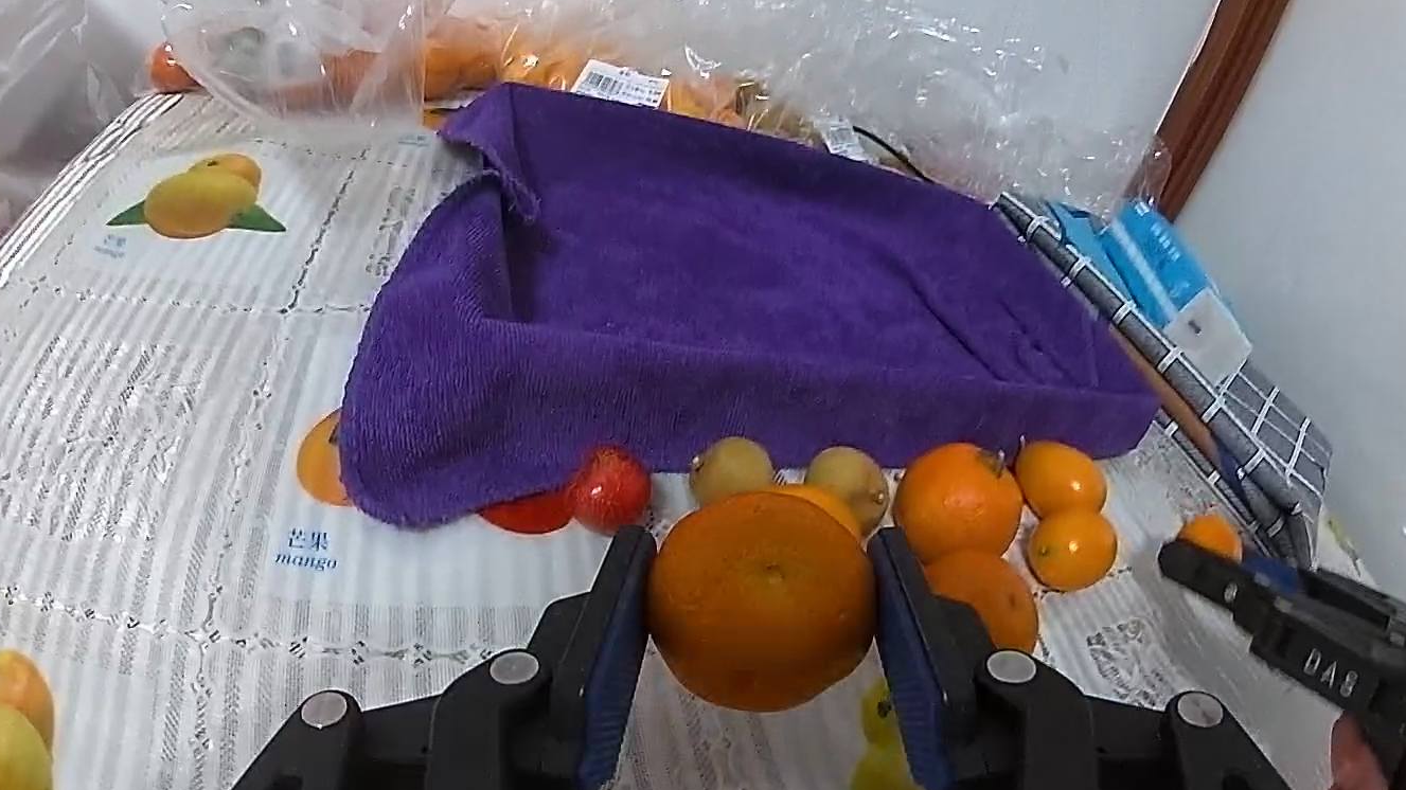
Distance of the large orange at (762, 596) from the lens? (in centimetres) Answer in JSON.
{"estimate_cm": 9.5}
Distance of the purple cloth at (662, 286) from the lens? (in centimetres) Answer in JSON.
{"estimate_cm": 26.3}
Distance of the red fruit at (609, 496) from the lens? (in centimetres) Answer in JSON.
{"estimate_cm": 16.2}
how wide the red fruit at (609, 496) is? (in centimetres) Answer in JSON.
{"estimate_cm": 2.1}
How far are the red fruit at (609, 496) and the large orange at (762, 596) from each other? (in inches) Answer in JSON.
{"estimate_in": 3.1}
